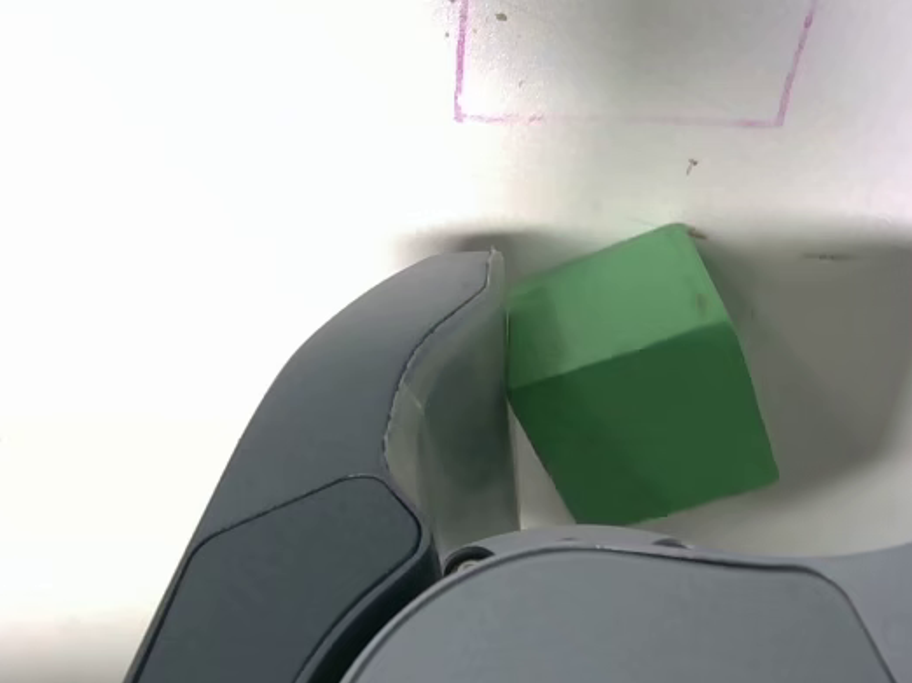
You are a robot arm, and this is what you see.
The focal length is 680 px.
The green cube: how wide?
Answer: 40 mm
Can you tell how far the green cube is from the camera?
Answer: 120 mm
